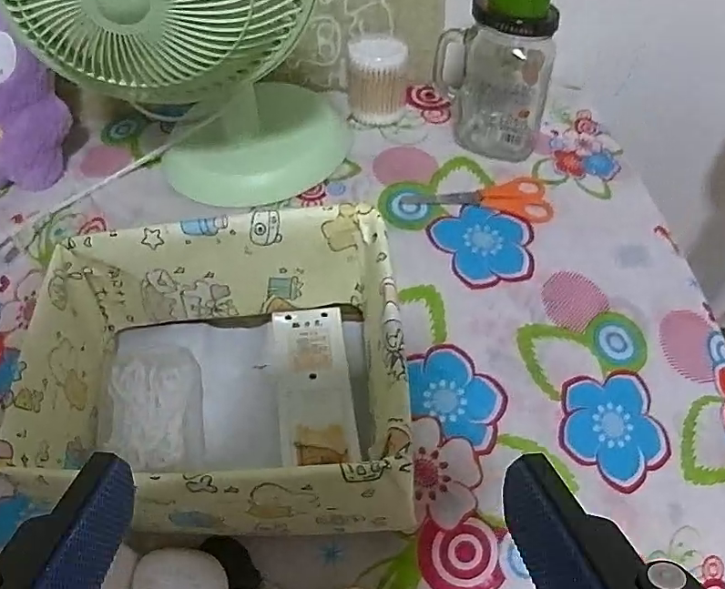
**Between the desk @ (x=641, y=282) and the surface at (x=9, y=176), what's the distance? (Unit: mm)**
~578 mm

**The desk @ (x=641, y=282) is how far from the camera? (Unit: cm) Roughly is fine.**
~40 cm

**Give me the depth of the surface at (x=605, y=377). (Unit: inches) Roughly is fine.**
~14 in

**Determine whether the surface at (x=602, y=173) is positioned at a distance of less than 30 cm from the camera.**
nope

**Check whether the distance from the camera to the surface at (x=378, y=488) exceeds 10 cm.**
yep

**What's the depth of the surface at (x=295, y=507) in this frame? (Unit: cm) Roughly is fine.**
~23 cm

